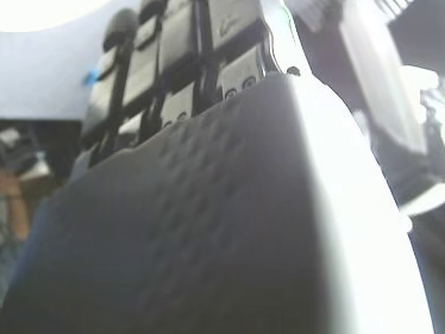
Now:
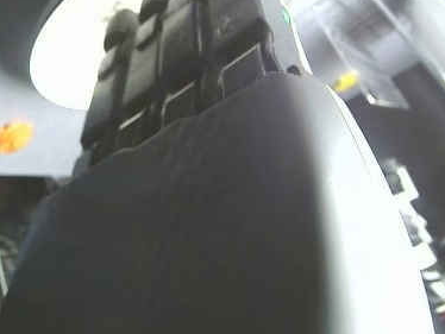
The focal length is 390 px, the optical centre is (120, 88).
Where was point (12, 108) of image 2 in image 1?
out of view
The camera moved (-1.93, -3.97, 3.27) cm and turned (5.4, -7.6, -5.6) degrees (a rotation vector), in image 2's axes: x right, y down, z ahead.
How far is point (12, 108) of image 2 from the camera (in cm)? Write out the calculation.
Same point in image 1: out of view, so can't triangulate
Estimated depth ≈ 32.4 cm
